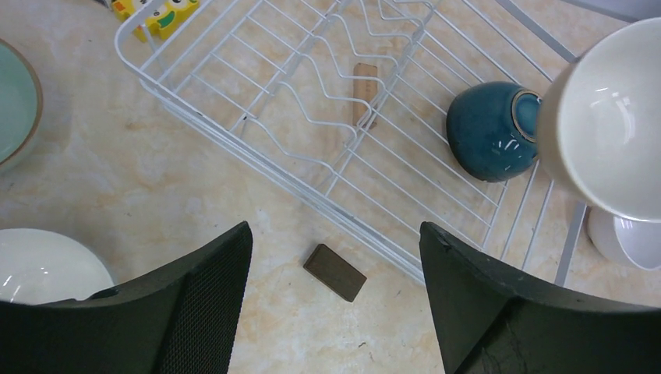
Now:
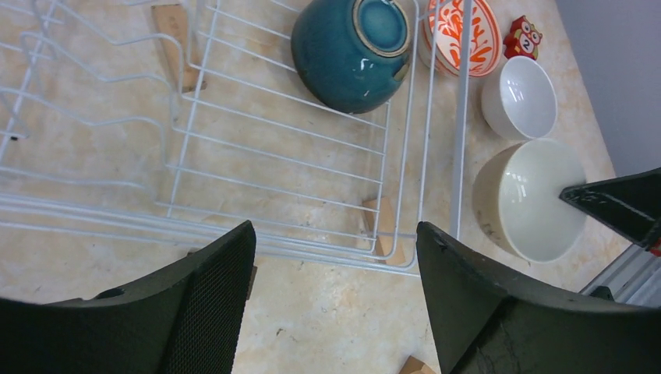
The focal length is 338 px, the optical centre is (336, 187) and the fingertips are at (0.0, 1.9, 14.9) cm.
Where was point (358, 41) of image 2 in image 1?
[512, 125]
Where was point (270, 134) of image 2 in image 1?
[408, 177]
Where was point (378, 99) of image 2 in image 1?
[505, 174]
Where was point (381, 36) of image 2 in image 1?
[529, 125]
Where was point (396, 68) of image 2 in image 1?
[532, 155]
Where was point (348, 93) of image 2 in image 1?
[481, 162]
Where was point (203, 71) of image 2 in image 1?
[376, 113]
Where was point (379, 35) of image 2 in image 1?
[528, 124]
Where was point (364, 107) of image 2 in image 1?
[490, 177]
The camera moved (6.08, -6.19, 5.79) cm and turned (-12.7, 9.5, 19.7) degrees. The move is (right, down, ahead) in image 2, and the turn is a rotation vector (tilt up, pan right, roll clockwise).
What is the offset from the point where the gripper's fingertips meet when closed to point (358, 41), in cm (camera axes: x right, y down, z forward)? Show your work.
In image 1: (512, 125)
Lens distortion: small
Without the rotation = (512, 125) rotated by (12.7, -9.5, -19.7) degrees = (414, 2)
Parallax in x = 414 - 358 = 56 px
Pixels from centre = 414 - 336 = 78 px
Depth = (focal length × move right - pixels from centre × move ahead) / parallax = (338 × 6.08 - 78 × 5.79) / 56 = (2055.04 - 451.62) / 56 = 1603.42 / 56 = 28.6 cm
Right of the camera = (x - centre x) × depth / focal length = (358 - 336) × 28.6 / 338 = 1.9 cm
Down from the camera = (y - centre y) × depth / focal length = (41 - 187) × 28.6 / 338 = -12.4 cm
From the fingertips = (right, down, depth) - fingertips = (1.9, -12.4, 28.6) - (0.0, 1.9, 14.9) = (1.9, -14.3, 13.7) cm
Between the fingers? no
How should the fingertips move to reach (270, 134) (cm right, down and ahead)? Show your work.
In image 1: (408, 177)
Lens distortion: small
Without the rotation = (408, 177) rotated by (12.7, -9.5, -19.7) degrees = (333, 88)
Parallax in x = 333 - 270 = 63 px
Pixels from centre = 333 - 336 = -3 px
Depth = (focal length × move right - pixels from centre × move ahead) / parallax = (338 × 6.08 - (-3) × 5.79) / 63 = (2055.04 - (-17.37)) / 63 = 2072.41 / 63 = 32.9 cm
Right of the camera = (x - centre x) × depth / focal length = (270 - 336) × 32.9 / 338 = -6.4 cm
Down from the camera = (y - centre y) × depth / focal length = (134 - 187) × 32.9 / 338 = -5.2 cm
From the fingertips = (right, down, depth) - fingertips = (-6.4, -5.2, 32.9) - (0.0, 1.9, 14.9) = (-6.4, -7.1, 18.0) cm
Between the fingers? no
